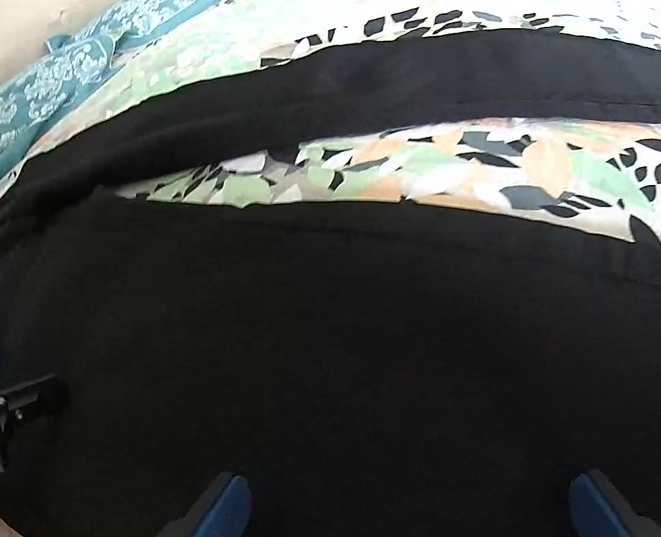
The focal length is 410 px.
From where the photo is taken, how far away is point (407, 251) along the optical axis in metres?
0.158

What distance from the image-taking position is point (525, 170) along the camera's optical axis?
190mm

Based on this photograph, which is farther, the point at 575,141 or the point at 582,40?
the point at 582,40

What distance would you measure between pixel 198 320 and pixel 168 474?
64mm

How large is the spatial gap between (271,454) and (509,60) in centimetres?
32.2

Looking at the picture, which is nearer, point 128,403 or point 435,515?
point 435,515

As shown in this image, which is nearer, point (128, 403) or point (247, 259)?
point (128, 403)

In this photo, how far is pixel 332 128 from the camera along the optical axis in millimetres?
257

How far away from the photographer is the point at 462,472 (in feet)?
0.321

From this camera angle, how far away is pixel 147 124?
371 mm

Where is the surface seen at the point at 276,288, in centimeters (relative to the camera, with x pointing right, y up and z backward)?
(-2.1, -0.7, -16.3)

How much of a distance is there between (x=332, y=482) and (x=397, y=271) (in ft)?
0.260

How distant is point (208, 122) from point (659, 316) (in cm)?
29.5

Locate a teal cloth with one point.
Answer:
(32, 100)

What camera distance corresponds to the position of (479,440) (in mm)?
102

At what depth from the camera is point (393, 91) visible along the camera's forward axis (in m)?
0.270

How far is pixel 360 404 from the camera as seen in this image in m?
0.121

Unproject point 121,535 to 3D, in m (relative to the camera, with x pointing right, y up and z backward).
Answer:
(-0.082, -0.088, -0.113)

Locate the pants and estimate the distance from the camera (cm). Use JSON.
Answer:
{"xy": [373, 383], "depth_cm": 12.4}

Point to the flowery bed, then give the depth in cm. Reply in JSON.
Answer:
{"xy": [535, 174], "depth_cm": 18.6}
